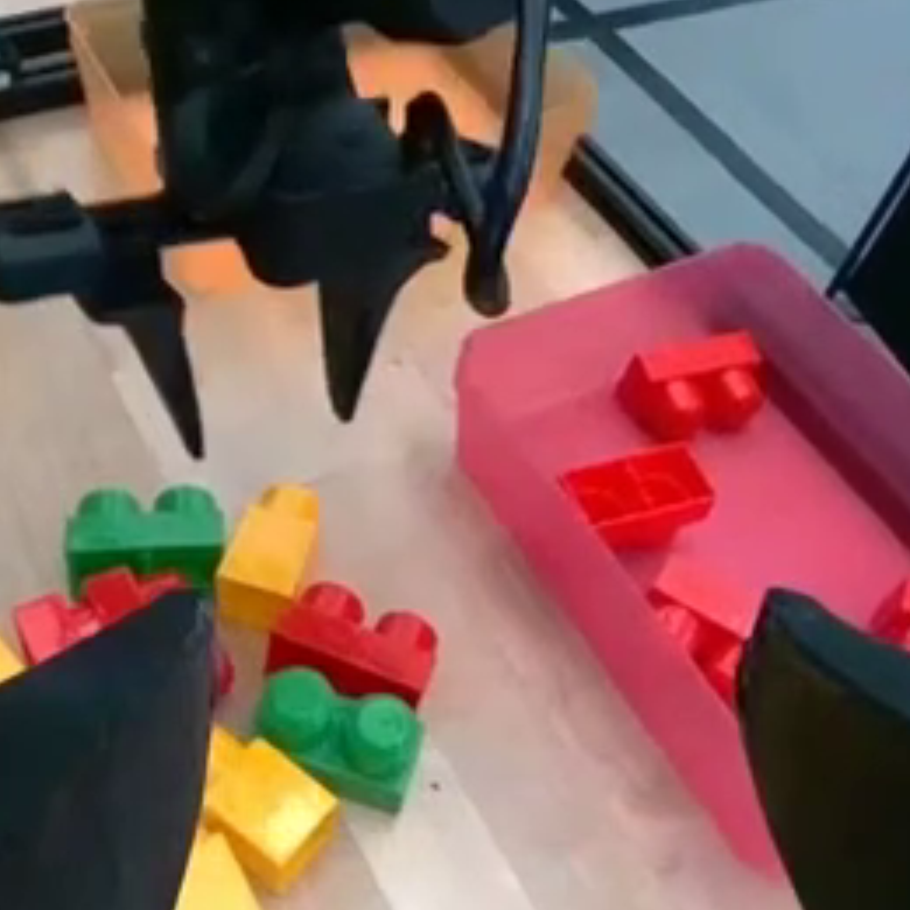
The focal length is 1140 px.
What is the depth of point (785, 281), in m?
0.544
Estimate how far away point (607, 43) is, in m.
2.354
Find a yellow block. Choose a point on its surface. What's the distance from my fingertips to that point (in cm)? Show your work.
Where the fingertips would meet: at (489, 627), depth: about 10.9 cm
Yellow block: at (271, 806), depth: about 39.1 cm
Ahead = object depth - fingertip depth = 39.1 - 10.9 = 28.2 cm
Right of the fingertips: about -4.8 cm
Down from the fingertips: about 11.0 cm
Distance = sqrt(ahead^2 + right^2 + down^2) = sqrt(28.2^2 + (-4.8)^2 + 11.0^2) = 30.6 cm
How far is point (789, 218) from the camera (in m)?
2.025
